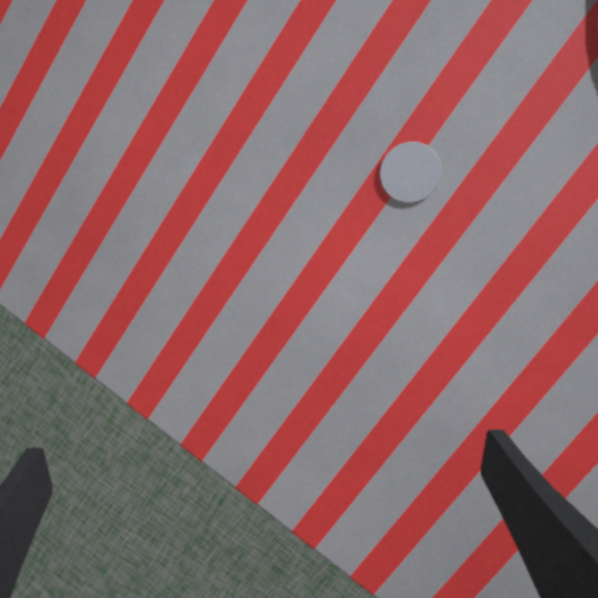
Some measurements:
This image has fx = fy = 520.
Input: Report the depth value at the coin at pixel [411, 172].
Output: 19.3 cm
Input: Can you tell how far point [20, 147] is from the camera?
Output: 21.5 cm
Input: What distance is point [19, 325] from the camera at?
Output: 112.5 cm
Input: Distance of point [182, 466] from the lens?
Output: 110.1 cm
